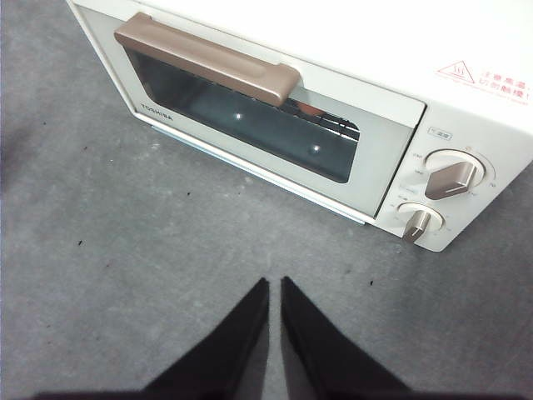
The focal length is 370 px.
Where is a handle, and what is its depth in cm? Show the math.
Position in the image: (260, 79)
Edge pixels: (199, 75), (212, 42)
Apparent span = √((212 − 199)² + (75 − 42)²) = 35 px
Actual span ≈ 2.4 cm
Distance = focal length × actual span ÷ apparent span = 370 × 2.4 ÷ 35 = 25.4 cm
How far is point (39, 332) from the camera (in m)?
0.359
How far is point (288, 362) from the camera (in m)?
0.104
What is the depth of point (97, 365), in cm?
34.3
